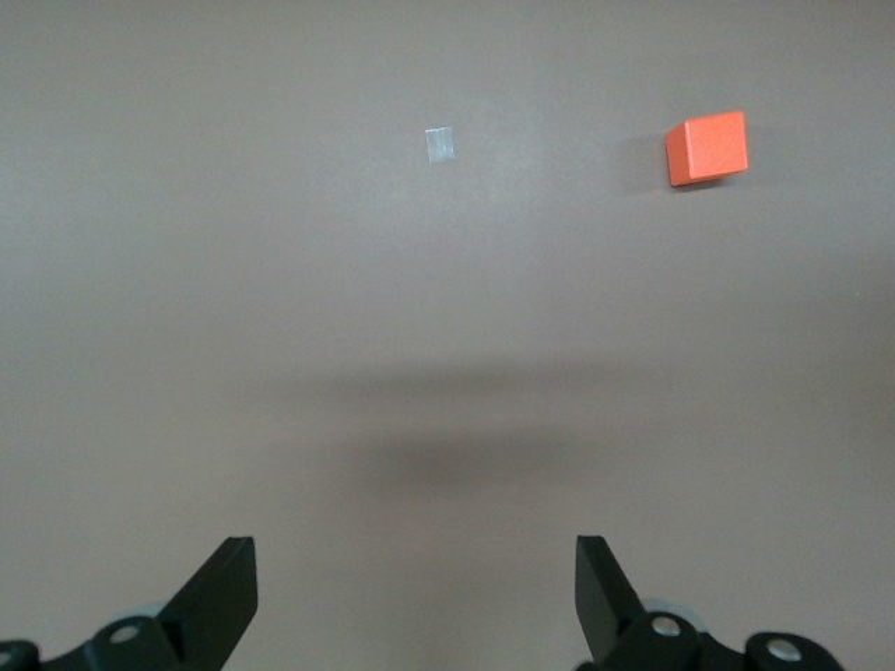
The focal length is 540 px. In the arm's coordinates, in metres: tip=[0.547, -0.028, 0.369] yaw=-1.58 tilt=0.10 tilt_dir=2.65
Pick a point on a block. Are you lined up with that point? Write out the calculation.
Block: pixel (706, 150)
Going straight down, the gripper lands at: (459, 336)
Error right in the image ≈ 0.213 m
Error up in the image ≈ 0.163 m
Image right, in the arm's axes = (cos(yaw), sin(yaw)) = (cos(-1.58), sin(-1.58)) = (-0.009, -1.000)
Image up, in the arm's axes = (-sin(yaw), cos(yaw)) = (1.000, -0.009)
Move = error right × image right + error up × image up = 0.213 × (-0.009, -1.000) + 0.163 × (1.000, -0.009) = (0.161, -0.214) m
Goal = tip + move = (0.547, -0.028) + (0.161, -0.214) = (0.708, -0.242) m
Length of the move = √(0.161² + (-0.214)²) = 0.268 m
Lined up (within 0.02 m)? 0.268 ≥ 0.02, so no
